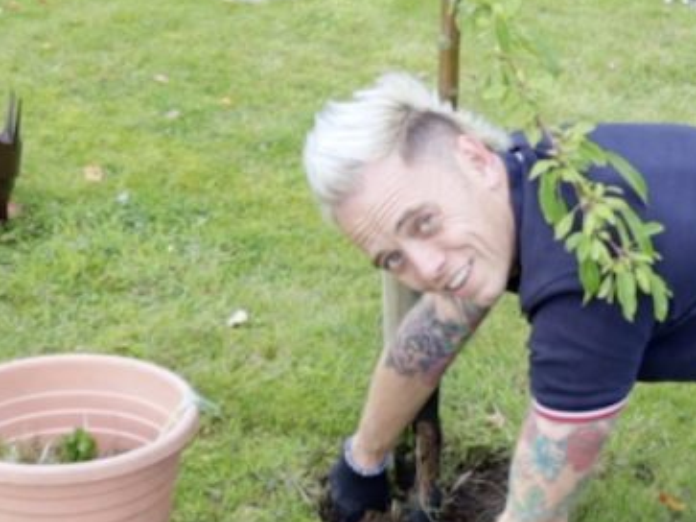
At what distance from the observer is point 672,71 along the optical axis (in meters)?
5.86

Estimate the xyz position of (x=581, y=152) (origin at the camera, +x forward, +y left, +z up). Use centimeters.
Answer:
(215, -33, 15)

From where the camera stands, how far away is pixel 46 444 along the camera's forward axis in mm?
2973

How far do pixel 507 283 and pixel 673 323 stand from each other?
26cm

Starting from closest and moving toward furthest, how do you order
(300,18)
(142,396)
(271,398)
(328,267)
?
(142,396)
(271,398)
(328,267)
(300,18)

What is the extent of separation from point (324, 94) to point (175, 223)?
48.4 inches

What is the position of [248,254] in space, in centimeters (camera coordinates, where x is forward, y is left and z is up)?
(441, 28, 2)

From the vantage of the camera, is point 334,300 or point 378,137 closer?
point 378,137

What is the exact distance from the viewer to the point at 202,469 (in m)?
3.40

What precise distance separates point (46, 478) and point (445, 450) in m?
1.13

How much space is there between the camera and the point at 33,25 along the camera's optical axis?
650 centimetres

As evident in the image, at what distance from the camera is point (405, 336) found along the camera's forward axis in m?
2.93

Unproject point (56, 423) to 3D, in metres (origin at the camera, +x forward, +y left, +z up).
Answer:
(2.99, 0.56, -0.31)

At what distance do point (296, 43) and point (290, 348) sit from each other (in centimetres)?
262

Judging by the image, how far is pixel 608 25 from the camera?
6429 mm

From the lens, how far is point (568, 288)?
2.21 m

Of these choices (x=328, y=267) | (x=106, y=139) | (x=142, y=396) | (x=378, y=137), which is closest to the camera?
(x=378, y=137)

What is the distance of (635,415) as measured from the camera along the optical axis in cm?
361

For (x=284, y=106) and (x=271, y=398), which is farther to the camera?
(x=284, y=106)

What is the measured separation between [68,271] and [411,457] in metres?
1.41

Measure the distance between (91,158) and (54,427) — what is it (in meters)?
2.20

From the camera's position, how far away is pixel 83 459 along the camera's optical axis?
287 centimetres

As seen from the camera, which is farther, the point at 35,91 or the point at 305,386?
the point at 35,91
